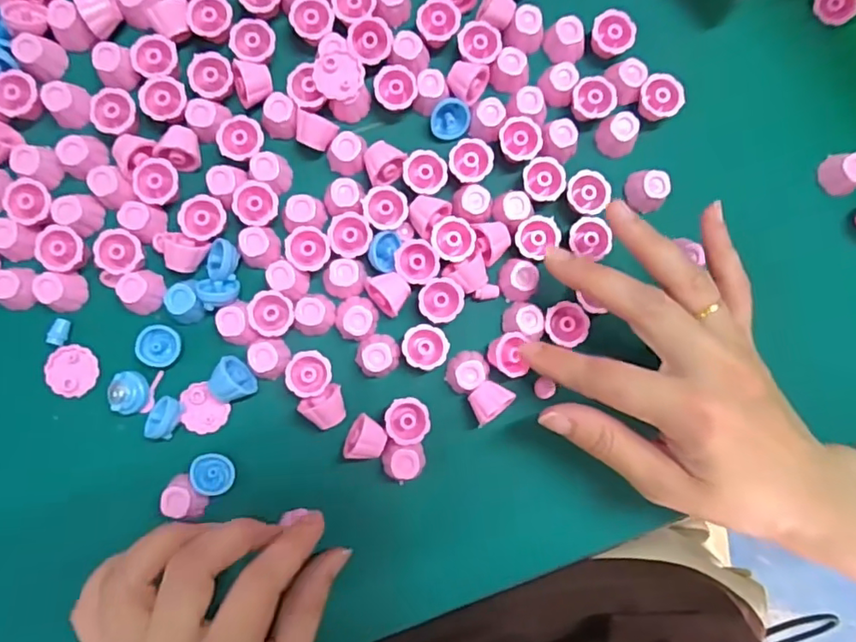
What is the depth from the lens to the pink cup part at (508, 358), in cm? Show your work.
Opposite edges: (512, 331), (512, 378)
Physical size across the line of sight ≈ 2.2 cm
Size in pixels = 378 − 331 = 47 px
Focal length ≈ 570 px
Distance from the camera = focal length × physical size ÷ size in pixels = 570 × 2.2 ÷ 47 = 26.7 cm
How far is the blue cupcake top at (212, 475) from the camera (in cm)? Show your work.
Opposite edges: (188, 474), (236, 474)
Physical size across the line of sight ≈ 2.2 cm
Size in pixels = 236 − 188 = 48 px
Distance from the camera = focal length × physical size ÷ size in pixels = 570 × 2.2 ÷ 48 = 26.1 cm
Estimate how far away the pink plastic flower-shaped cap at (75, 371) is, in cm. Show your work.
Opposite edges: (43, 371), (99, 371)
Physical size across the line of sight ≈ 2.6 cm
Size in pixels = 99 − 43 = 56 px
Distance from the camera = focal length × physical size ÷ size in pixels = 570 × 2.6 ÷ 56 = 26.5 cm
